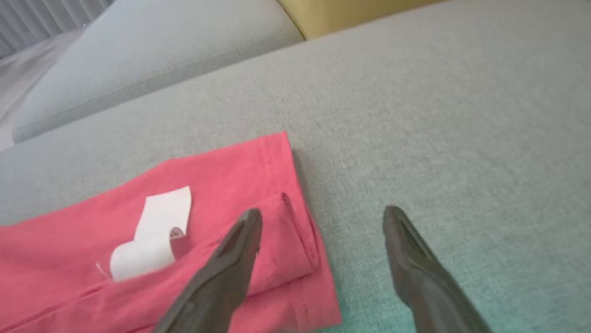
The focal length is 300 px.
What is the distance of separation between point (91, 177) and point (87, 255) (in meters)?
0.101

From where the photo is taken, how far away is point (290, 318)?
110 mm

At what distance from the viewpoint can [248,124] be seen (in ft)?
0.758

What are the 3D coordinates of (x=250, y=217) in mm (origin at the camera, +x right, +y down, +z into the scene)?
(-15, 17, 100)

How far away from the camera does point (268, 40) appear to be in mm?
541

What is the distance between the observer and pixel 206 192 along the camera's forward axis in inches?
6.58

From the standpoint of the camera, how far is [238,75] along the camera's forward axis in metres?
0.320

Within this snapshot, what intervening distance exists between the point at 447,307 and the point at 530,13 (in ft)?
1.123

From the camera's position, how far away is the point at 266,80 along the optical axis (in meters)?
0.288

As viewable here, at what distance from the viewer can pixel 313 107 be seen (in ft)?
0.751

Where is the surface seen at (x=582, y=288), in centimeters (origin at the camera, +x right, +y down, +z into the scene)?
(11.2, 4.7, 10.3)

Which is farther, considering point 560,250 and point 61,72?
point 61,72

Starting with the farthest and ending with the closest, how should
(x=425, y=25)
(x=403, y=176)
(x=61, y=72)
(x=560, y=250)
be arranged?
(x=61, y=72)
(x=425, y=25)
(x=403, y=176)
(x=560, y=250)

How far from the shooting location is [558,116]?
16.6 cm

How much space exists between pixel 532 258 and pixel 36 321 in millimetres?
209

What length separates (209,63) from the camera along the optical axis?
1.721 ft

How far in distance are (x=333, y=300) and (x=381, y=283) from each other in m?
0.025

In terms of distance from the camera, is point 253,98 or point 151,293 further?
point 253,98

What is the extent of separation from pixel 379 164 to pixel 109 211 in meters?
0.159

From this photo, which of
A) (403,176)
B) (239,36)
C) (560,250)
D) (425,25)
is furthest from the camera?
(239,36)

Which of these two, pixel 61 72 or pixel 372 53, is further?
pixel 61 72

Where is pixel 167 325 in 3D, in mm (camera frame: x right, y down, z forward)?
(-28, 34, 64)

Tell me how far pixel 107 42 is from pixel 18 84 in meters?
2.212
